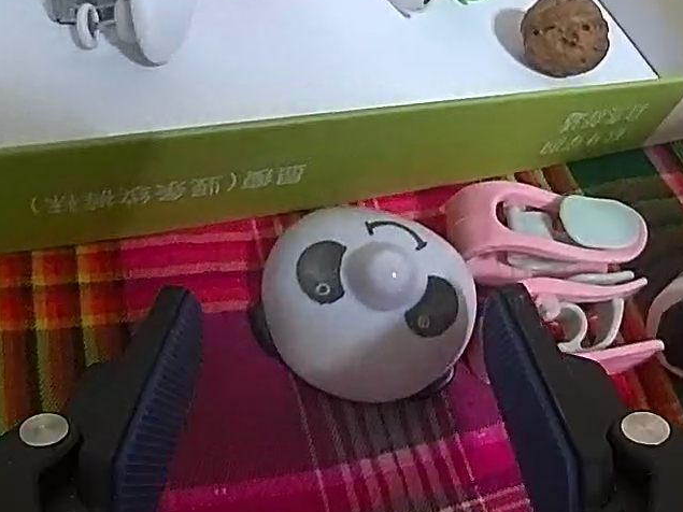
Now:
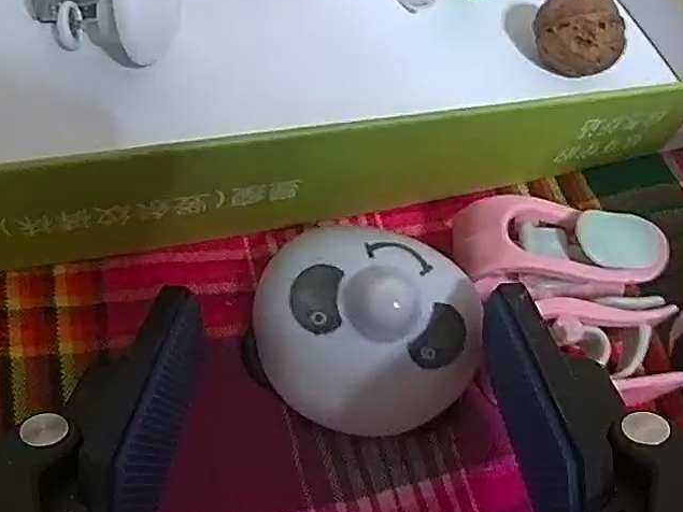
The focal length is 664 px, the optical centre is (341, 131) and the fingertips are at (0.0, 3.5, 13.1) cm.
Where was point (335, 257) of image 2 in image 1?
[337, 234]
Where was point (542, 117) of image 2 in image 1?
[528, 109]
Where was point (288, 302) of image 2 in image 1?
[295, 276]
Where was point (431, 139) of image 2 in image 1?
[426, 127]
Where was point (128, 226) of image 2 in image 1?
[148, 206]
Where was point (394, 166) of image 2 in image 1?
[392, 152]
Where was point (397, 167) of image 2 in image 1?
[395, 153]
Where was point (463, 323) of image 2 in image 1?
[456, 295]
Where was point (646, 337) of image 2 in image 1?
[620, 307]
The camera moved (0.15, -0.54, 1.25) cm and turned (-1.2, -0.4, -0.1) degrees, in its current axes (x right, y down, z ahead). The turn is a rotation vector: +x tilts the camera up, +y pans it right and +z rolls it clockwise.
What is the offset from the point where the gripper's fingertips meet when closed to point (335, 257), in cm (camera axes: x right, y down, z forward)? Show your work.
In image 1: (337, 234)
Lens distortion: small
Corrected for the turn = (337, 234) rotated by (1.2, 0.4, 0.1) degrees = (341, 220)
Parallax in y = 220 − 257 = -37 px
Pixels from centre = 220 − 131 = 89 px
Depth = (focal length × move down − pixels from centre × move ahead) ÷ parallax = (664 × (-0.54) − 89 × 1.25) ÷ (-37) = (-358.56 − 111.25) ÷ (-37) = -469.81 ÷ (-37) = 12.7 cm
Right of the camera = (x − centre x) × depth ÷ focal length = (335 − 341) × 12.7 ÷ 664 = -0.1 cm
Down from the camera = (y − centre y) × depth ÷ focal length = (257 − 131) × 12.7 ÷ 664 = 2.4 cm
Offset = (right, down, depth) − fingertips = (-0.1, 2.4, 12.7) − (0.0, 3.5, 13.1) = (-0.1, -1.1, -0.4) cm
Between the fingers? maybe
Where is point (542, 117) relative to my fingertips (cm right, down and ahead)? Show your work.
In image 1: (528, 109)
Lens distortion: small
Corrected for the turn = (528, 109) rotated by (1.2, 0.4, 0.1) degrees = (533, 95)
Parallax in y = 95 − 117 = -22 px
Pixels from centre = 95 − 131 = -36 px
Depth = (focal length × move down − pixels from centre × move ahead) ÷ parallax = (664 × (-0.54) − (-36) × 1.25) ÷ (-22) = (-358.56 − (-45)) ÷ (-22) = -313.56 ÷ (-22) = 14.3 cm
Right of the camera ≈ 4.5 cm
Down from the camera ≈ -0.3 cm
Offset = (right, down, depth) − fingertips = (4.5, -0.3, 14.3) − (0.0, 3.5, 13.1) = (4.5, -3.8, 1.2) cm
Between the fingers? no
